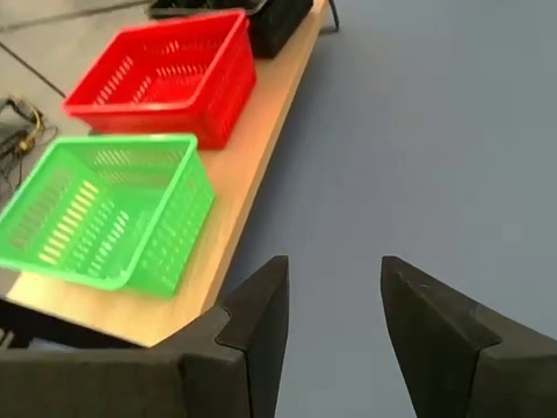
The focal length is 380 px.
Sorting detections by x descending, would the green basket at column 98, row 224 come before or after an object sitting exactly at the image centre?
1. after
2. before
1. after
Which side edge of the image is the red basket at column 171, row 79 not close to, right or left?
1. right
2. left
1. right
